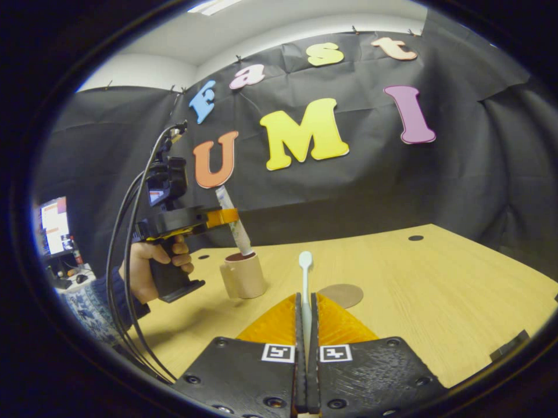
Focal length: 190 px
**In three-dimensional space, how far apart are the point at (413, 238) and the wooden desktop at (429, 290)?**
330 millimeters

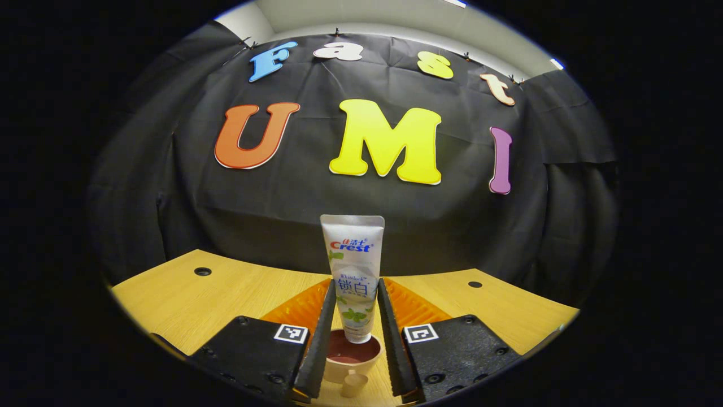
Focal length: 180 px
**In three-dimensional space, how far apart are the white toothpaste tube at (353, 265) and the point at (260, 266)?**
478 millimeters

